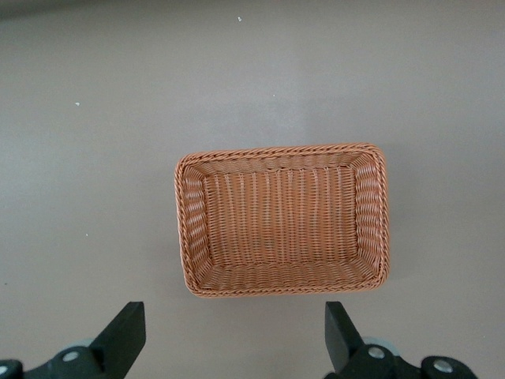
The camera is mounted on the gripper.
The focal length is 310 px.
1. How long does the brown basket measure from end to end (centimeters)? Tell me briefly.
The length of the brown basket is about 33.2 cm.
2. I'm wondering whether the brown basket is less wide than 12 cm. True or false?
False.
